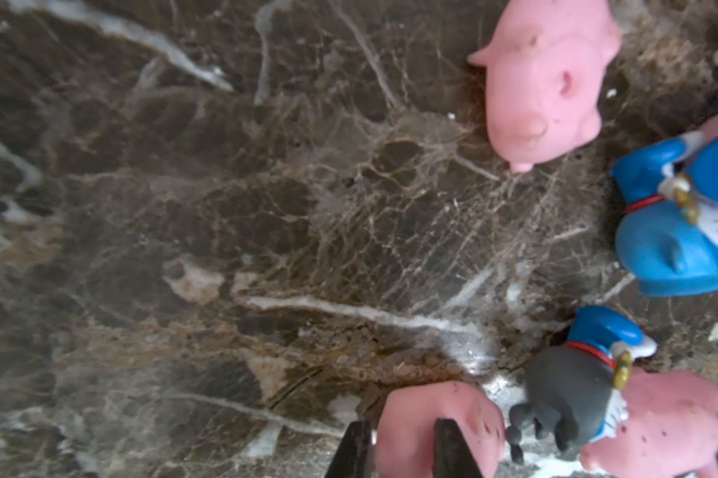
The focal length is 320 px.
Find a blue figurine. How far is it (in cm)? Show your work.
Pixel: (575, 407)
Edge pixels: (555, 441), (611, 310)
Span in pixels = sqrt((611 - 555)^2 + (441 - 310)^2) = 142 px
Real span ≈ 4.4 cm
Depth = focal length * real span / span in pixels = 320 * 4.4 / 142 = 9.9 cm
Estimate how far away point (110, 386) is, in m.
0.098
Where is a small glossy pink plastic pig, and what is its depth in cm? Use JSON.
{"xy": [450, 400], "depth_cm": 10.1}
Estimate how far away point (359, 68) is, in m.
0.096
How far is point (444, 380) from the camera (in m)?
0.115
